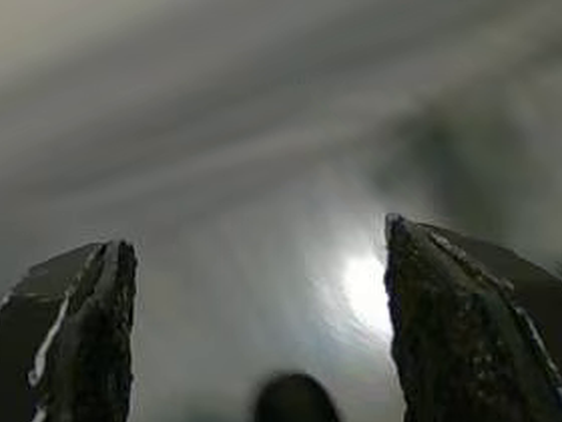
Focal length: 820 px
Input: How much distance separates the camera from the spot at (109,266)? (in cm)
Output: 9.6
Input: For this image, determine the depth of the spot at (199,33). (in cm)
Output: 23.6
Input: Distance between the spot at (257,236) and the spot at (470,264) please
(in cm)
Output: 56.3
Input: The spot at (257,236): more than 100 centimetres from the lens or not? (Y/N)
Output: N
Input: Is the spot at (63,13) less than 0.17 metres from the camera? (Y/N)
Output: N
